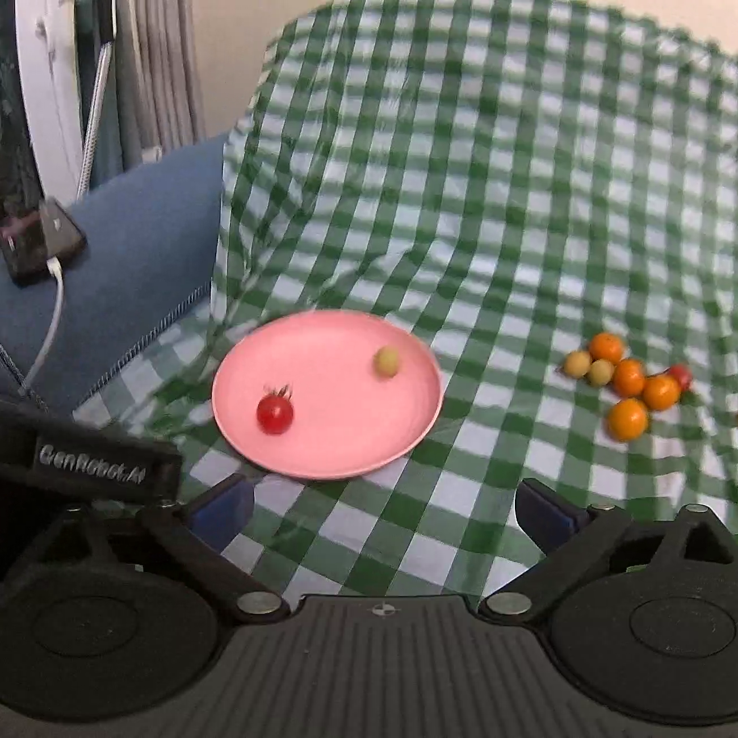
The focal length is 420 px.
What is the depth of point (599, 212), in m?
0.509
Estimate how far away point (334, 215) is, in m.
0.576
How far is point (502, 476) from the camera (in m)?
0.324
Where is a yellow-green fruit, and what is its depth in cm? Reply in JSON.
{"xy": [387, 361], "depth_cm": 38.9}
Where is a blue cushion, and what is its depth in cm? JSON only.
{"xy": [123, 273], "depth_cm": 33.1}
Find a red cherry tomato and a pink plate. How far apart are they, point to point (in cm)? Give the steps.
Red cherry tomato: pixel (275, 413), depth ≈ 33.4 cm
Pink plate: pixel (333, 455), depth ≈ 33.2 cm
Offset across the image ≈ 5.8 cm
Depth offset = 33.4 - 33.2 = 0.2 cm
Distance = √(offset across the image² + depth offset²) = √(5.8² + 0.2²) = 5.8 cm
